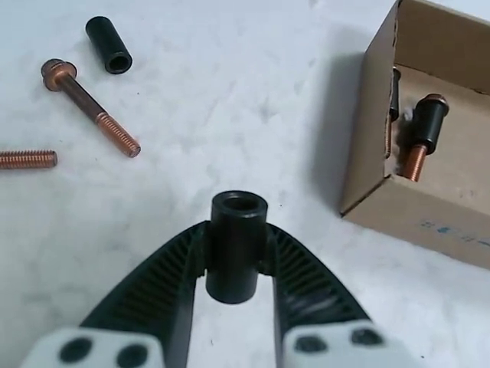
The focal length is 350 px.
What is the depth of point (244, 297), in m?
0.128
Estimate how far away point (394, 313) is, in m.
0.177
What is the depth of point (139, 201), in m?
0.190
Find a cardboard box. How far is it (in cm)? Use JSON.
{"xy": [436, 45], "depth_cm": 23.8}
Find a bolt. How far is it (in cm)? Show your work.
Location: (58, 73)
Edge pixels: (45, 62), (137, 153)
Size in pixels = √((137 - 45)² + (153 - 62)²) = 129 px
Physical size ≈ 7.7 cm
Depth = focal length · physical size / size in pixels = 350 · 7.7 / 129 = 20.9 cm
